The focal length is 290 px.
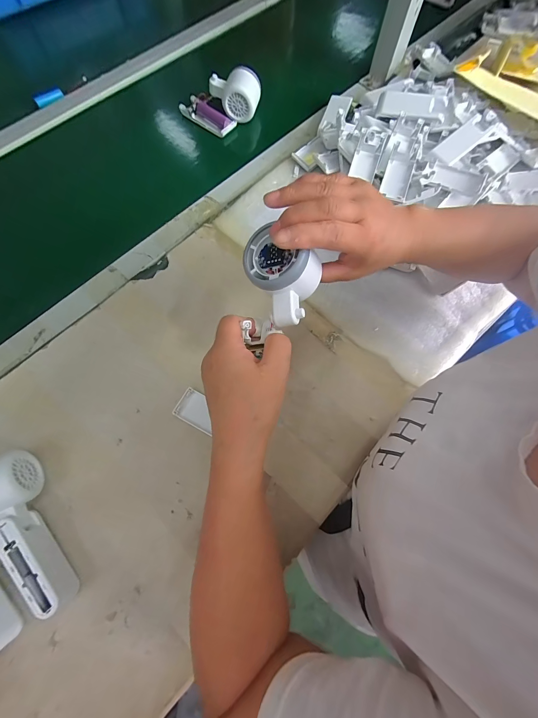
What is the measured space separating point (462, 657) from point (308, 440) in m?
0.231

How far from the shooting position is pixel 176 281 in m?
0.417

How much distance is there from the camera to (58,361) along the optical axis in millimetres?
383

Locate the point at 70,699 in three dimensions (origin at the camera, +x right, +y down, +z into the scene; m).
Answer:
(-0.193, 0.331, 0.284)

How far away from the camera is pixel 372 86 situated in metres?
0.549

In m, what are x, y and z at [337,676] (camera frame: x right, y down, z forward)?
(0.040, 0.183, 0.169)

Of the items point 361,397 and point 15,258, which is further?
point 15,258

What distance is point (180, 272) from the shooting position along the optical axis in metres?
0.423

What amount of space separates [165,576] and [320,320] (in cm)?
35.4

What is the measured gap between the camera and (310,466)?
0.354 metres

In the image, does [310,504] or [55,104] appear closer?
[310,504]

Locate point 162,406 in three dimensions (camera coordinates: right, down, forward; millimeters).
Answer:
(-134, 60, 370)

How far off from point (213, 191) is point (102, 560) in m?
0.517

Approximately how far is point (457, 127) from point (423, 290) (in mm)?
269

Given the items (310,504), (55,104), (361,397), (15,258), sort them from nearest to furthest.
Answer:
(310,504)
(361,397)
(55,104)
(15,258)

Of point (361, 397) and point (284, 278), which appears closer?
point (284, 278)

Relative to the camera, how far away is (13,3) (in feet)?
1.894

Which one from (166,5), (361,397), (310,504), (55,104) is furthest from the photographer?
(166,5)

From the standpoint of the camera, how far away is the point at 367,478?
247mm

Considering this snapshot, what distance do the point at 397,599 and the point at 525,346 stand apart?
0.219 meters

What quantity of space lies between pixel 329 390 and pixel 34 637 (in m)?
0.406

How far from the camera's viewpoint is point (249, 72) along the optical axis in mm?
483

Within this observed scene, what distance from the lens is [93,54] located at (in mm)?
695
